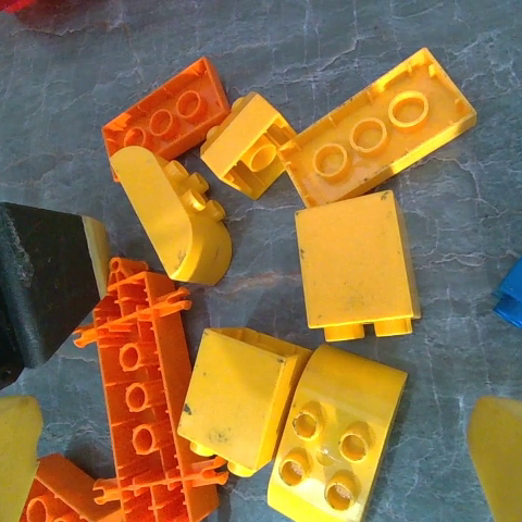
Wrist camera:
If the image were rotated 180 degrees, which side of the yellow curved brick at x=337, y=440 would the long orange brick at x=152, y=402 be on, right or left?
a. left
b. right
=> b
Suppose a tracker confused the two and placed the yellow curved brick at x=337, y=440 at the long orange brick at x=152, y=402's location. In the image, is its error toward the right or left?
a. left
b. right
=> a
